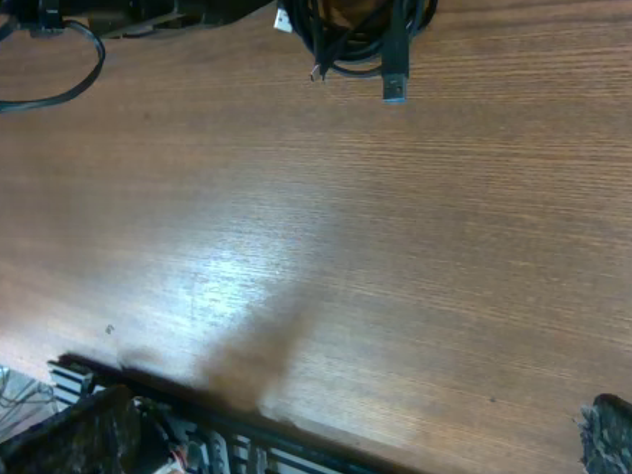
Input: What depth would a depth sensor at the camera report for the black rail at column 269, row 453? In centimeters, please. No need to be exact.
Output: about 42 cm
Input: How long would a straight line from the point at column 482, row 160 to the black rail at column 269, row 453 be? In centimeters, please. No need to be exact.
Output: about 31 cm
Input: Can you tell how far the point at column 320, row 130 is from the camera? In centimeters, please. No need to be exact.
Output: about 32 cm
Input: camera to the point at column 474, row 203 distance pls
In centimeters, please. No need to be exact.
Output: about 28 cm
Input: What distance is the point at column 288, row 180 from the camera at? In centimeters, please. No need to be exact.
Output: about 35 cm
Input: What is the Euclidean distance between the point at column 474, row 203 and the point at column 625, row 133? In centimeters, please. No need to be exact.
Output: about 9 cm
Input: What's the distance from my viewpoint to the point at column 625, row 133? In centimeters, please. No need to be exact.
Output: about 22 cm
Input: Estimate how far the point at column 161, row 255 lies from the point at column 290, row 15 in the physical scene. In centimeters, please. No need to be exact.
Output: about 26 cm
